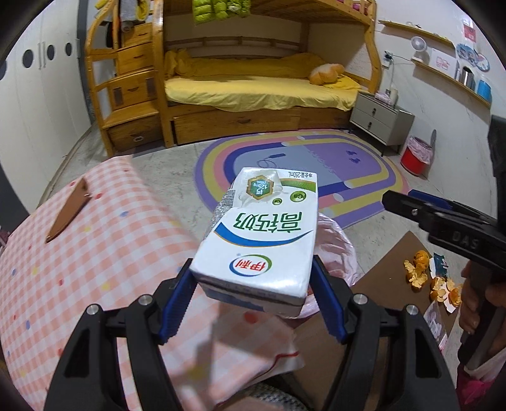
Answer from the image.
Input: will need to grip the milk carton, how wide is it
[A] 3 centimeters [B] 5 centimeters [C] 6 centimeters
Output: C
